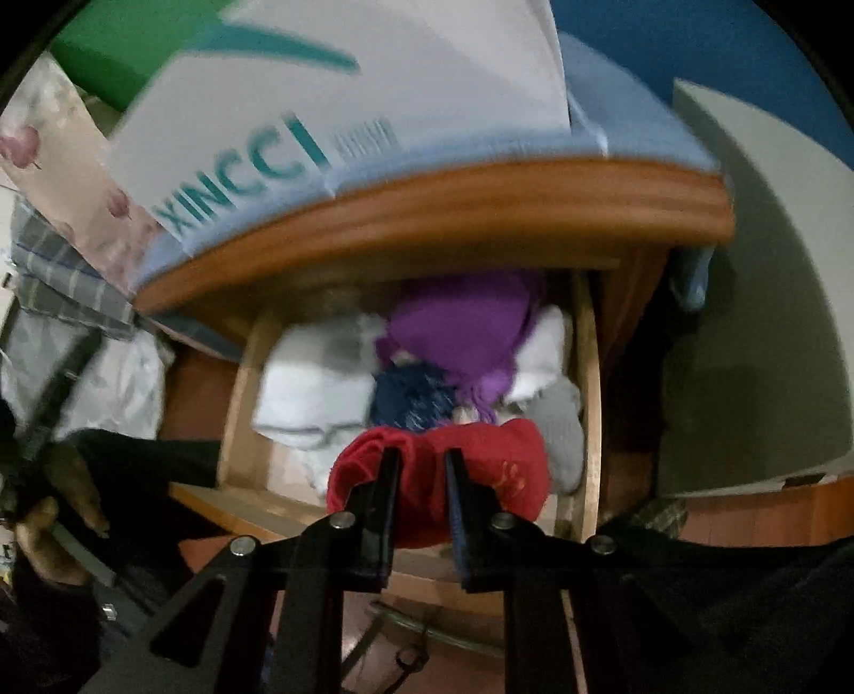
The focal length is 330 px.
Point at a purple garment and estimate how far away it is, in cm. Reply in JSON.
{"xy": [464, 324], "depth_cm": 28.0}
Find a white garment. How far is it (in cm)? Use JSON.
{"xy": [538, 357], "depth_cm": 26.4}
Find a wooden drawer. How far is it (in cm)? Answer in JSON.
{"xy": [271, 519], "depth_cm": 23.4}
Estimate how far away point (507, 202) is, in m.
0.119
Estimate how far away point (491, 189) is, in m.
0.118
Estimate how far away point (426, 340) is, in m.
0.292
